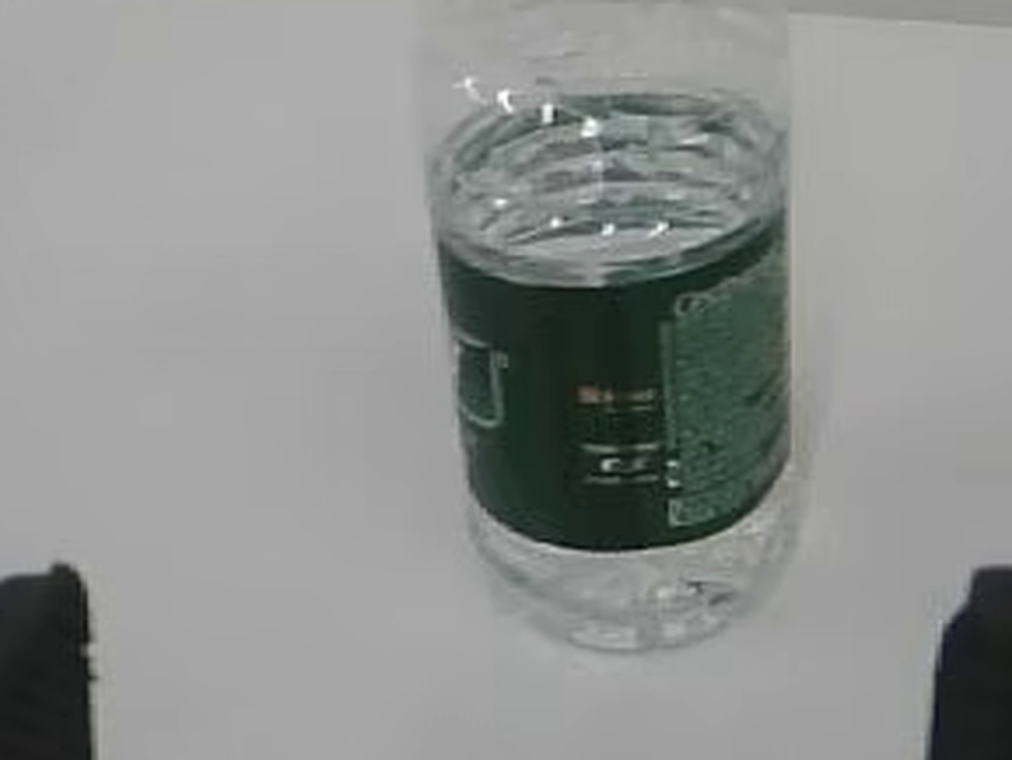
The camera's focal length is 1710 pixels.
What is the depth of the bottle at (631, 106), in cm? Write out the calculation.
Actual span: about 5.7 cm
Edge pixels: (425, 119), (785, 97)
Span in pixels = sqrt((785 - 425)^2 + (119 - 97)^2) = 361 px
Depth = focal length * actual span / span in pixels = 1710 * 5.7 / 361 = 27.0 cm
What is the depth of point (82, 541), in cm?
34.0
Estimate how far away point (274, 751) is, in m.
0.292
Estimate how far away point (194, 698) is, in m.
0.303
